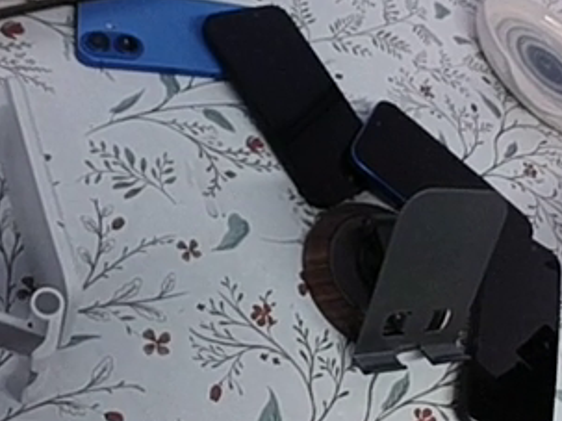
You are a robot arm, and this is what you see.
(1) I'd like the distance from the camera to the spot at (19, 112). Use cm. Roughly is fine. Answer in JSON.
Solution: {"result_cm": 24}
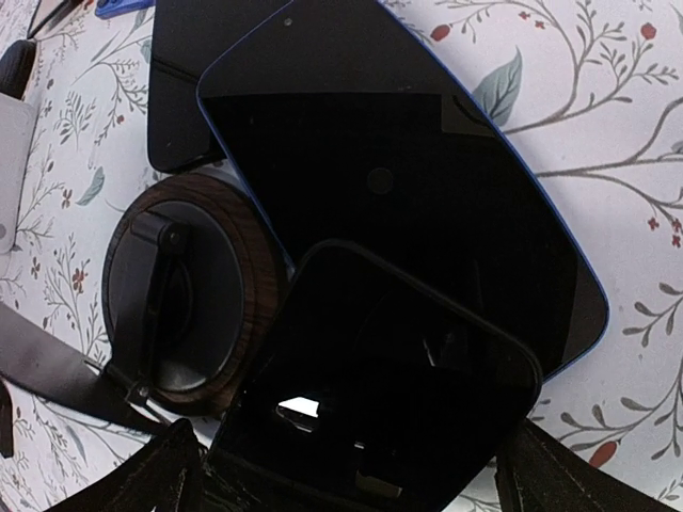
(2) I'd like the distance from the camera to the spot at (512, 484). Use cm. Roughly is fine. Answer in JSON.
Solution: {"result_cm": 8}
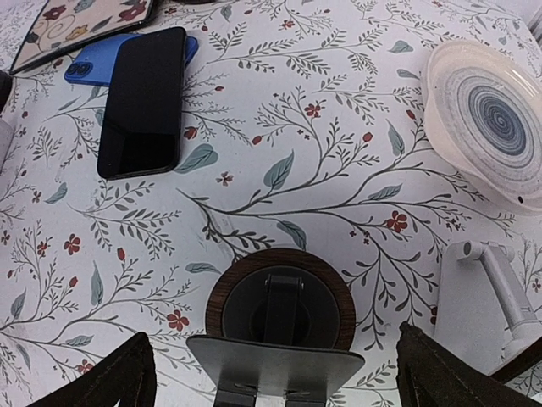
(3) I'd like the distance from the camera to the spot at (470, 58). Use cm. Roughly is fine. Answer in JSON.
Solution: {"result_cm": 23}
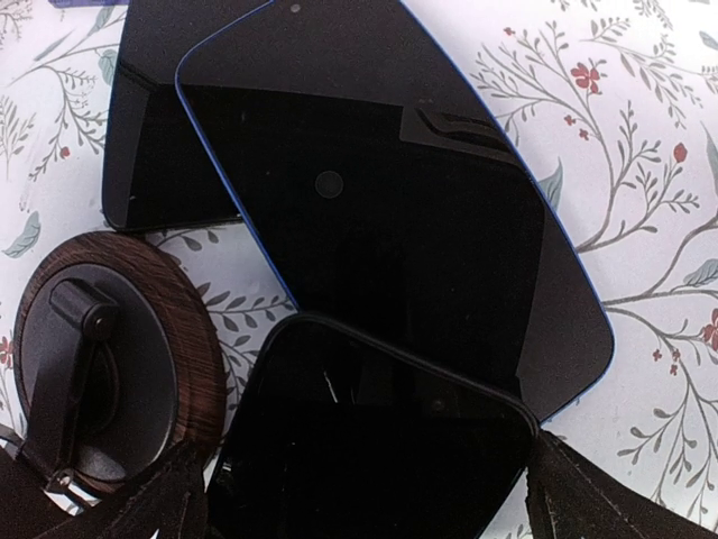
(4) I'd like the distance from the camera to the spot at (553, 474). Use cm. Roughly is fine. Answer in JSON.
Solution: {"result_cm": 8}
